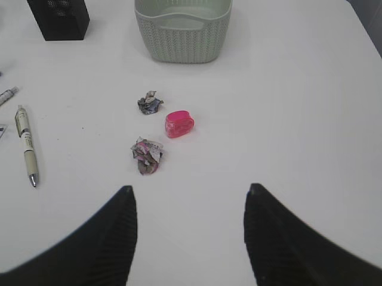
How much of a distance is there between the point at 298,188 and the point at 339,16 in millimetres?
414

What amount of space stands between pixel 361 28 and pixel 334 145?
304 mm

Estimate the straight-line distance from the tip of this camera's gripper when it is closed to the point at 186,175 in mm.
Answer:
255

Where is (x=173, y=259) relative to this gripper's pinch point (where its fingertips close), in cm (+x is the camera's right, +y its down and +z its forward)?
(-1.8, 11.0, 19.2)

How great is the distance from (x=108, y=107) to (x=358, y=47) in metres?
0.448

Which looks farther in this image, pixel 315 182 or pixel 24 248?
pixel 315 182

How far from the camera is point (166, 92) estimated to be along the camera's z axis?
18.35 inches

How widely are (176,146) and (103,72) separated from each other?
0.655ft

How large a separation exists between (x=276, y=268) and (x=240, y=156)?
0.310m

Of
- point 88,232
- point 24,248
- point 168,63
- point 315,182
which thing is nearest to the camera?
point 88,232

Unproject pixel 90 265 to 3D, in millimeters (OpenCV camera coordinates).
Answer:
(-23, 30, 67)

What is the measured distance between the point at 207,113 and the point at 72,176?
20.4 centimetres

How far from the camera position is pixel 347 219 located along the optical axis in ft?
1.106

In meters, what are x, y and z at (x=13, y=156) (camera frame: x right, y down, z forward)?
(-0.239, 0.032, 0.393)

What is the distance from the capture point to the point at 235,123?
16.75 inches

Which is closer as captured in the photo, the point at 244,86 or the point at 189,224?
the point at 189,224

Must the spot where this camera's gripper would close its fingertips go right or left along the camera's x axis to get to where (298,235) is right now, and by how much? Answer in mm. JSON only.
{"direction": "right", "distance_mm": 30}

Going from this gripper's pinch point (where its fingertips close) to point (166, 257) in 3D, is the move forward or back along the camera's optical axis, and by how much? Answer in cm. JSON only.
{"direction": "forward", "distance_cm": 19.3}

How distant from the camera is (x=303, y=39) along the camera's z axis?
1.797ft

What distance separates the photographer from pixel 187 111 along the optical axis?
0.442 metres

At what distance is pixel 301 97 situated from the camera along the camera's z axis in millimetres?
457

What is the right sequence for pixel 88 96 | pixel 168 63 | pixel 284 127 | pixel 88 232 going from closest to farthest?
pixel 88 232, pixel 284 127, pixel 88 96, pixel 168 63

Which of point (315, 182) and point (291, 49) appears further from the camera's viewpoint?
point (291, 49)

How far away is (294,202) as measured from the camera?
1.150 ft

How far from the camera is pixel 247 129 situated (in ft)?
1.373

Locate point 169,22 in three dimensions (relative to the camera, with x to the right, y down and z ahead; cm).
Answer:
(-3.3, -16.1, 43.1)

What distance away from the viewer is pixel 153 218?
13.40 inches
